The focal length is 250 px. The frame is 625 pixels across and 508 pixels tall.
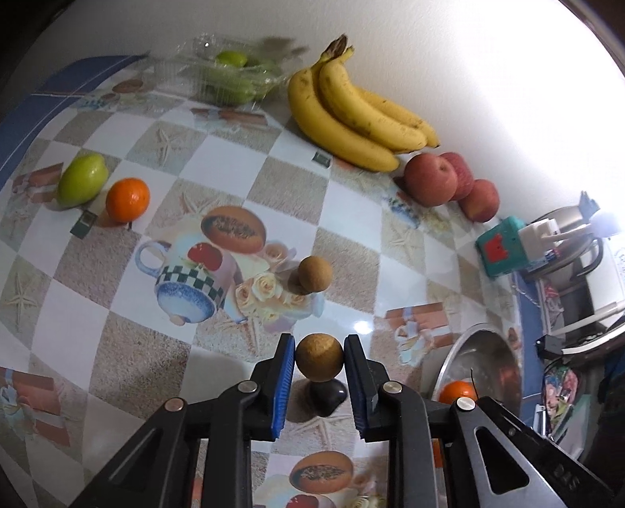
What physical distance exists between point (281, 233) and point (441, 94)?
1.131 ft

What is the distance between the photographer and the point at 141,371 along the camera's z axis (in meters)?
0.115

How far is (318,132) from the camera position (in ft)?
0.830

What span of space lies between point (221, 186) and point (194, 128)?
0.088 metres

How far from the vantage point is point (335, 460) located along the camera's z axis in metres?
0.134

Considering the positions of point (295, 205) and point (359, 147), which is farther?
point (359, 147)

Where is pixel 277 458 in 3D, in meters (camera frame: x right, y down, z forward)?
(-0.025, 0.138, 0.122)

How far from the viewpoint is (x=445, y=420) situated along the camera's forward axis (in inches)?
2.39

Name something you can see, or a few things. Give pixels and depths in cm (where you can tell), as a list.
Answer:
- round brown fruit (319, 357): 10.9 cm
- dark cherry (327, 396): 13.7 cm
- green fruit (81, 184)
- orange (127, 200): 13.2 cm
- teal box (500, 251): 29.8 cm

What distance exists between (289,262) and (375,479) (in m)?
0.202

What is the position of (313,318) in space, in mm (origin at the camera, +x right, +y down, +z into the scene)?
(1, 48, 179)

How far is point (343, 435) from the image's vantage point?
0.146 meters

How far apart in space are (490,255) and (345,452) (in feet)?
1.141

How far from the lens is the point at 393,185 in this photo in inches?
11.79

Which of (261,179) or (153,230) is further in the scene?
(261,179)

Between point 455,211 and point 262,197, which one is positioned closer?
point 262,197

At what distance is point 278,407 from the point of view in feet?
0.230

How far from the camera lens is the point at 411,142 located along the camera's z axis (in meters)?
0.261
